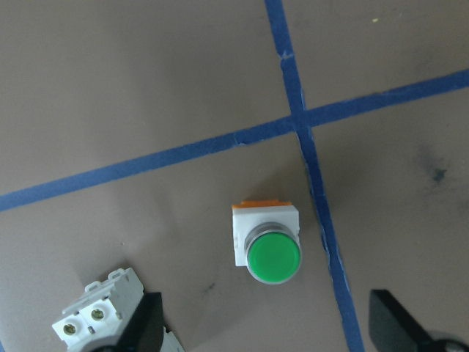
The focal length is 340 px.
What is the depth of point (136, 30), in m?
0.20
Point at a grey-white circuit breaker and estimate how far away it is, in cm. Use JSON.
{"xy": [96, 316], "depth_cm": 18.5}
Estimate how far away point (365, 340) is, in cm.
23.4
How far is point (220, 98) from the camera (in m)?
0.21
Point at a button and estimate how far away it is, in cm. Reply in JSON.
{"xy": [267, 246], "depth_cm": 15.9}
